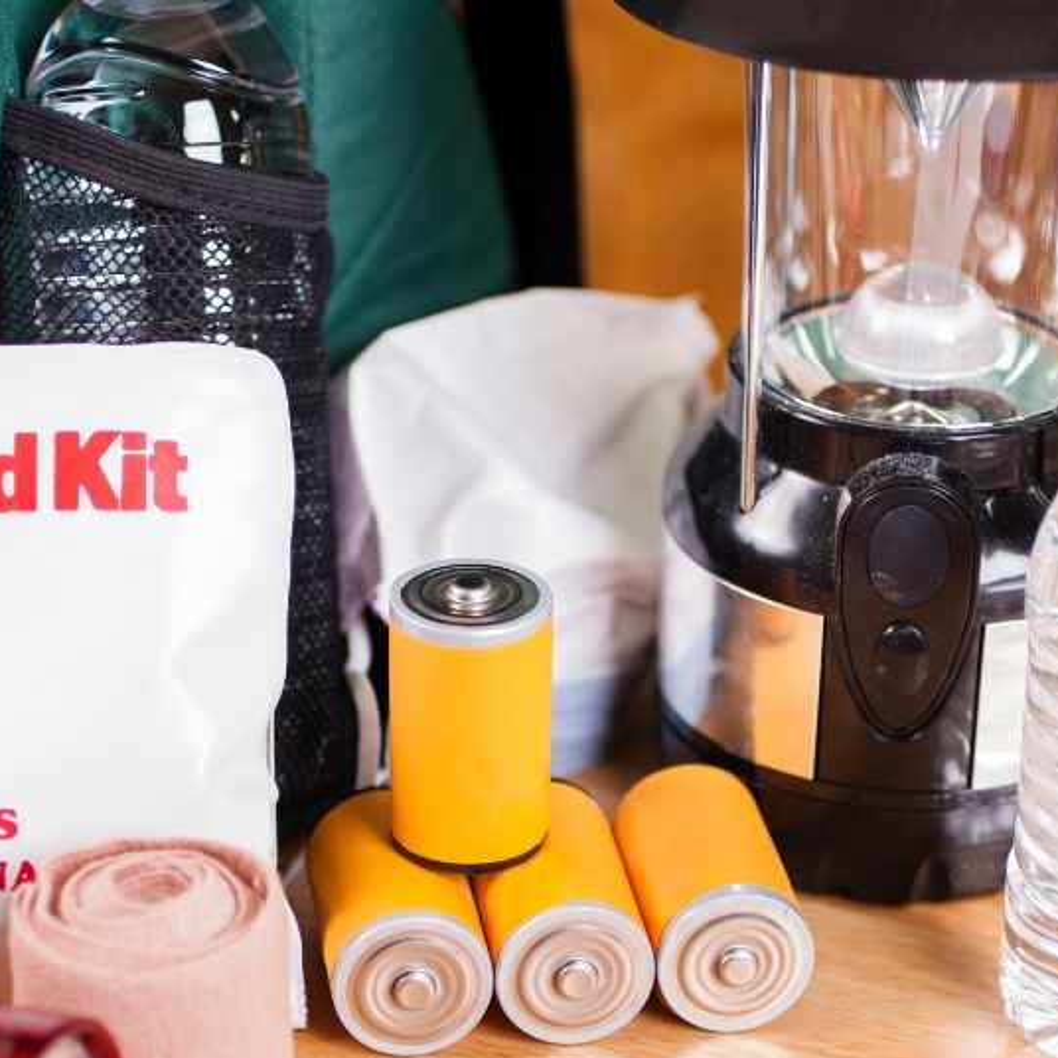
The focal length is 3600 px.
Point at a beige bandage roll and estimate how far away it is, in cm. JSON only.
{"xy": [170, 991], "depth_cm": 69.4}
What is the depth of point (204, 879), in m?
0.71
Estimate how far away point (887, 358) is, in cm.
80.6
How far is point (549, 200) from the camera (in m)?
0.97
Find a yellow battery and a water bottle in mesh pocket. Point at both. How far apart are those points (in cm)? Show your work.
Yellow battery: at (470, 711), depth ≈ 75.0 cm
Water bottle in mesh pocket: at (192, 287), depth ≈ 80.0 cm
Gap in the image plane ≈ 11.2 cm
Depth gap = 80.0 - 75.0 = 5.0 cm
Total distance = √(gap in the image plane² + depth gap²) = √(11.2² + 5.0²) = 12.3 cm
